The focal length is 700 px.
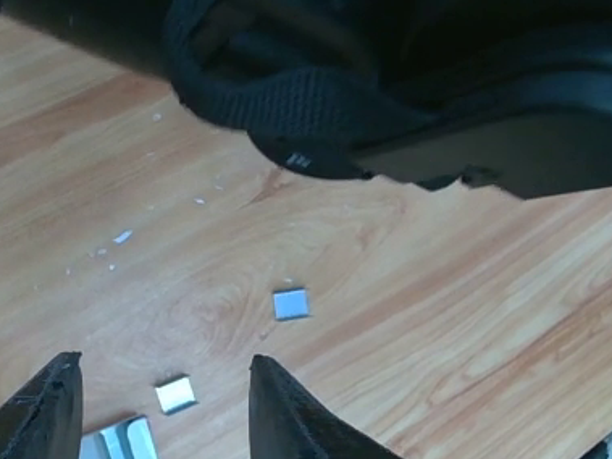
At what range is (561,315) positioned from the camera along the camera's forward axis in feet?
1.30

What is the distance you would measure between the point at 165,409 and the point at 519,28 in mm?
216

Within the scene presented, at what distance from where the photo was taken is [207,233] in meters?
0.30

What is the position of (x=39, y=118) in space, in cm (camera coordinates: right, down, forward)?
(-10.7, -4.5, 27.1)

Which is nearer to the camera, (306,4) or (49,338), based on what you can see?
(306,4)

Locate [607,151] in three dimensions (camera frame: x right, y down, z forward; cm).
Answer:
(4.6, -1.2, 12.0)

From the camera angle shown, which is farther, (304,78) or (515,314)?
(515,314)

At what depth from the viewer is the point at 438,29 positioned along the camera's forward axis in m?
0.12

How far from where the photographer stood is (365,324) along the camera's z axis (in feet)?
1.10

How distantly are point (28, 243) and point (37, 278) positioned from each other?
15mm

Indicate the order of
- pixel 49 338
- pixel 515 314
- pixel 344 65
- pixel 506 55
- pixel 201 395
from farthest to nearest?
pixel 515 314 > pixel 201 395 > pixel 49 338 > pixel 344 65 > pixel 506 55

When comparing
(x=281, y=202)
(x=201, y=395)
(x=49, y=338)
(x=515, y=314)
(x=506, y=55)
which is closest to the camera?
(x=506, y=55)

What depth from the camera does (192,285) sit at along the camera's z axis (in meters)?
0.29

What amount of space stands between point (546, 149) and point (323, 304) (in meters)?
0.21

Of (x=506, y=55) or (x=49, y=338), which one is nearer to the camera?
(x=506, y=55)

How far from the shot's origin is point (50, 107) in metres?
0.27

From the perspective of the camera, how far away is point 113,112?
287mm

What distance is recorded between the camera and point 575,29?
0.11m

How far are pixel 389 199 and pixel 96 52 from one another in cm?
21.5

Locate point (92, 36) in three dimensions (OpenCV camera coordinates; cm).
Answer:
(-4.7, -4.3, 15.1)

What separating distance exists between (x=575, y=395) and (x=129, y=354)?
0.25 metres

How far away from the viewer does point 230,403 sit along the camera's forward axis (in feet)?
0.98

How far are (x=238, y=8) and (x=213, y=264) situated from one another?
0.17 meters
